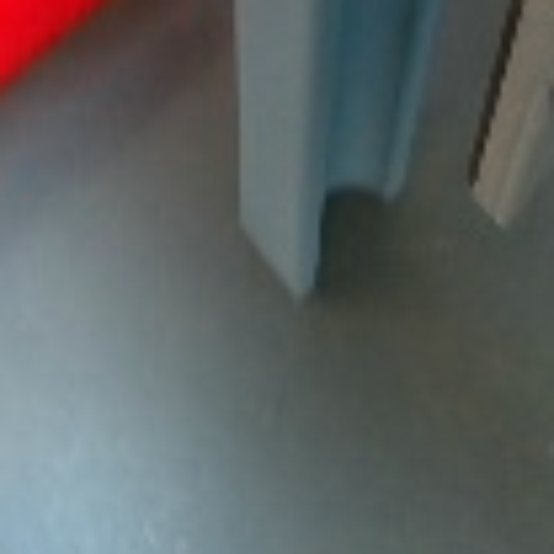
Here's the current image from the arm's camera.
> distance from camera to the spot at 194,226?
~210 mm
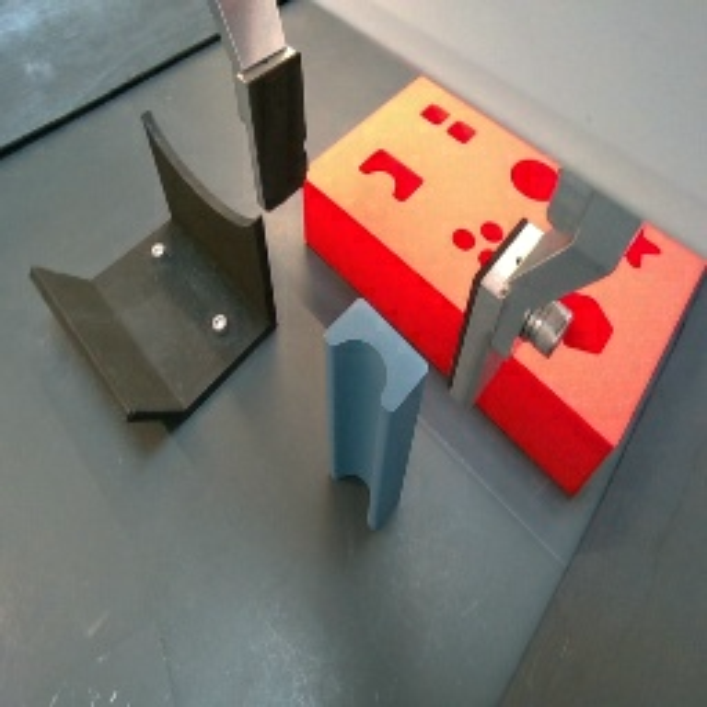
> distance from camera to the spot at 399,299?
~284 mm
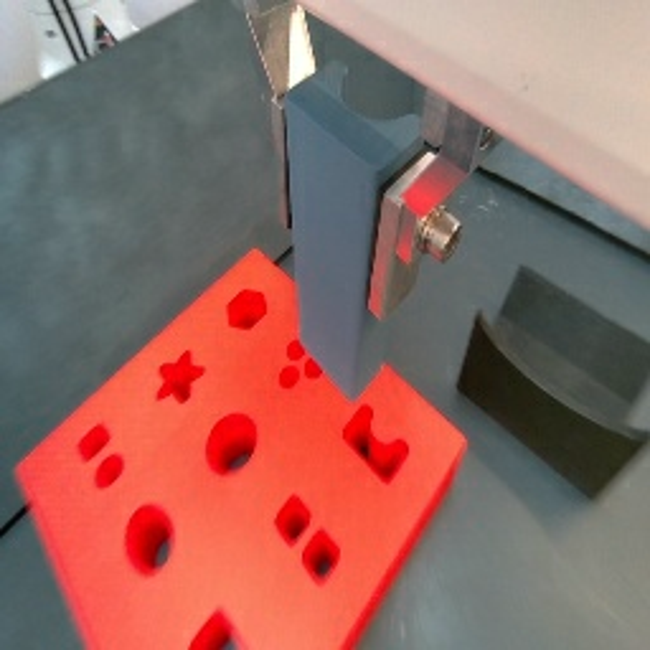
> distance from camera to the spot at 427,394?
~348 mm
